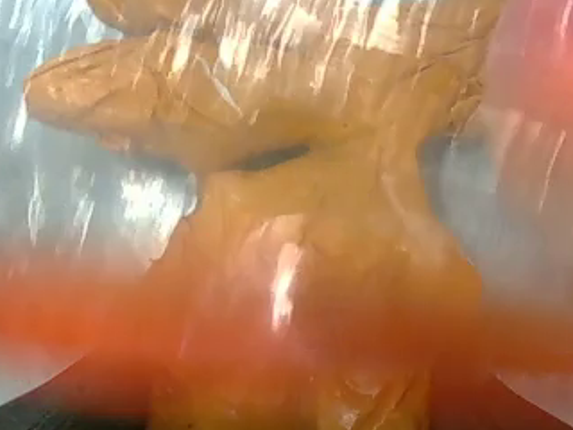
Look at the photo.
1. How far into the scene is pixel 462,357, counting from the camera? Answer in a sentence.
Along the camera's viewing axis, pixel 462,357 is 0.12 meters out.
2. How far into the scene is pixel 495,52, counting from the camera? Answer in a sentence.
Along the camera's viewing axis, pixel 495,52 is 0.15 meters out.
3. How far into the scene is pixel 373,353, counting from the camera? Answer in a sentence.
Along the camera's viewing axis, pixel 373,353 is 0.12 meters out.
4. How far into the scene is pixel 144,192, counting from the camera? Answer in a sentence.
Along the camera's viewing axis, pixel 144,192 is 0.16 meters out.
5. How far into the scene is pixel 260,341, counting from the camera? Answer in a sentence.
Along the camera's viewing axis, pixel 260,341 is 0.12 meters out.
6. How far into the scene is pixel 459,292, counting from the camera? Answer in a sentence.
Along the camera's viewing axis, pixel 459,292 is 0.13 meters out.
